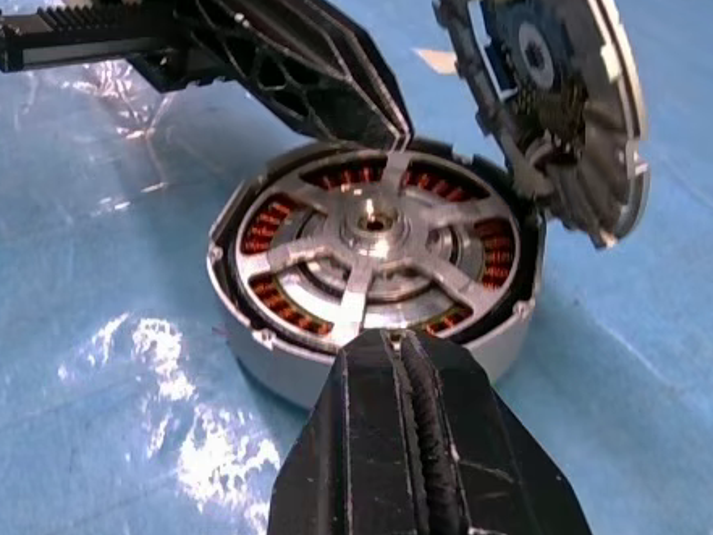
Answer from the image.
- How much further from the camera does the spot at pixel (574, 433) appear to be than the spot at pixel (401, 524)?
- 0.117 m
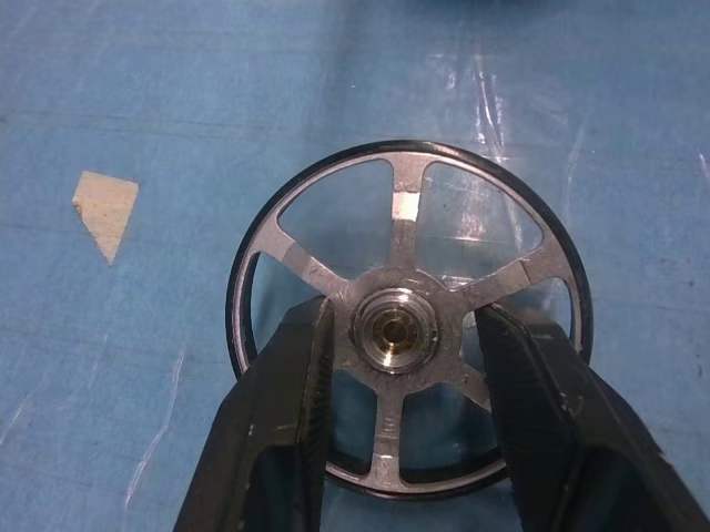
- How much further from the camera does the spot at pixel (19, 159) appear to be than the spoked rotor at (407, 324)?
- 0.075 m
